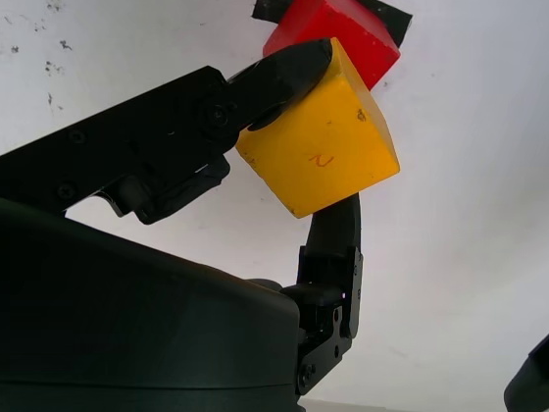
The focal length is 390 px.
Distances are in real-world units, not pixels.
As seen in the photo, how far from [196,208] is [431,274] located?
25.5cm

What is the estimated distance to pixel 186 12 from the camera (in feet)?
0.679

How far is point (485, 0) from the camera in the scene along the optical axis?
0.207 meters

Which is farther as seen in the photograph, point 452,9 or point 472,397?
point 472,397

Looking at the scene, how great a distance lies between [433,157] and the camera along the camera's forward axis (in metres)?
0.291

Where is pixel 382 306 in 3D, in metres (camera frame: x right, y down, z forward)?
(0.125, 0.116, 0.447)

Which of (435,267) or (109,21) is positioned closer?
(109,21)

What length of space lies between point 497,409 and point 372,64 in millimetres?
805

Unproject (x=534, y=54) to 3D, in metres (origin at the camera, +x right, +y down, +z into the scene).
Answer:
(0.155, -0.091, 0.230)

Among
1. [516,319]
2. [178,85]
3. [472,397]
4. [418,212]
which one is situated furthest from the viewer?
[472,397]

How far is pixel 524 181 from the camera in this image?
31.0 centimetres

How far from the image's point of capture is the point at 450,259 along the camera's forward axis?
38.8cm

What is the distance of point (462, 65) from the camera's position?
235mm

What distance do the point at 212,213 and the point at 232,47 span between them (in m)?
0.142

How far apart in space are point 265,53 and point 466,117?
0.147 metres

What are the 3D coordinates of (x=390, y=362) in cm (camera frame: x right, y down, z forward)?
(16.9, 22.7, 56.1)

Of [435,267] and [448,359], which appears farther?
[448,359]

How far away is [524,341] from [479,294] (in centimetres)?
16.2

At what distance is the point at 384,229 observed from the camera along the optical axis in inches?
13.82

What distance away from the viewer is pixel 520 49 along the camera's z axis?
22.7cm

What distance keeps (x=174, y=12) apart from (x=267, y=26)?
5.1 centimetres

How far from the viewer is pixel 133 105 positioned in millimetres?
80

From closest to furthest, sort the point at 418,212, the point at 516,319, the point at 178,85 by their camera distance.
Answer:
the point at 178,85
the point at 418,212
the point at 516,319
